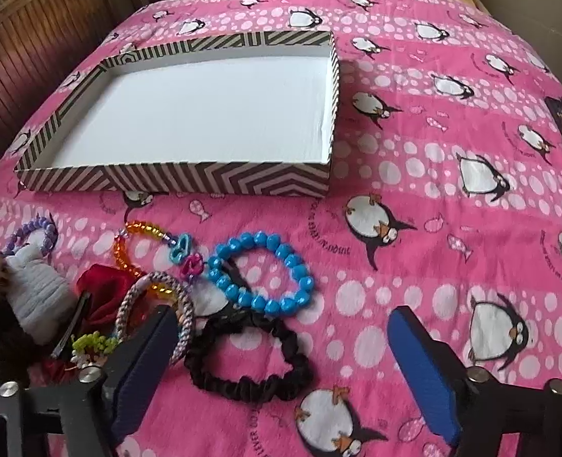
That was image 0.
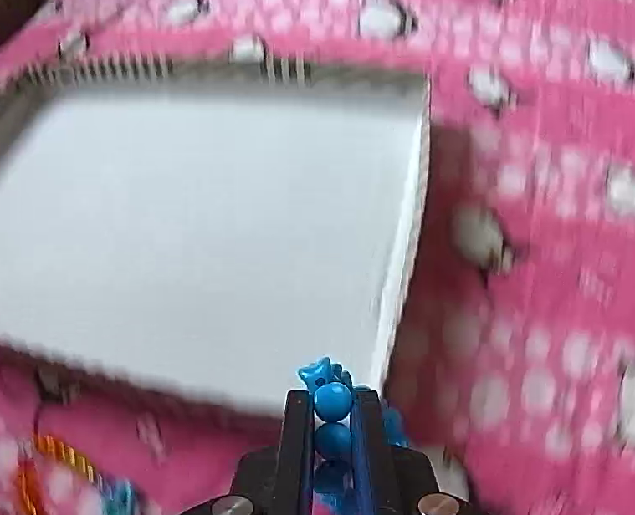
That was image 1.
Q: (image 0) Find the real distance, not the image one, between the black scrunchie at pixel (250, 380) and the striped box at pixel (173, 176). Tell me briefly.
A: Around 15.3 cm, point to point.
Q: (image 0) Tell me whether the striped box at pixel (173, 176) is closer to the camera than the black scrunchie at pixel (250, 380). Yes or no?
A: no
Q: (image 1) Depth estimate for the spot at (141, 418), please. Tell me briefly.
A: About 22.1 cm.
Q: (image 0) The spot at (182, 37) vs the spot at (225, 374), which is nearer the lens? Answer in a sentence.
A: The spot at (225, 374) is the nearer one.
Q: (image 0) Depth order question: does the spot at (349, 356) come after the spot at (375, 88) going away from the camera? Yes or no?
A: no
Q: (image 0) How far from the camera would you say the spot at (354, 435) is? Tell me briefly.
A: Roughly 14.2 cm from the viewpoint.
